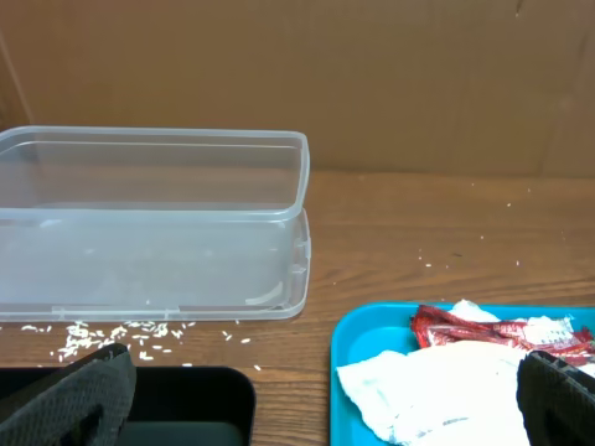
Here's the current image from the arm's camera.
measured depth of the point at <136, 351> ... 31.5 centimeters
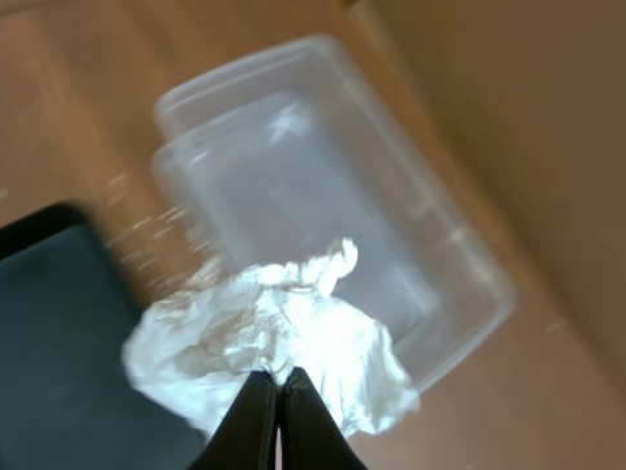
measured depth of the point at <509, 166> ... 52.8 centimeters
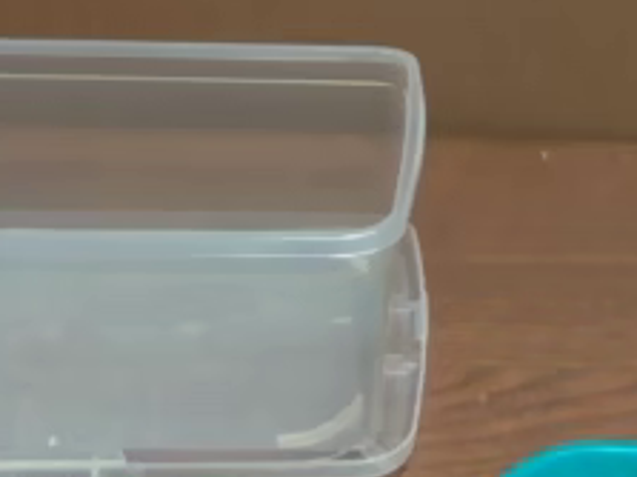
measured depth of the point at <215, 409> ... 33.3 centimeters
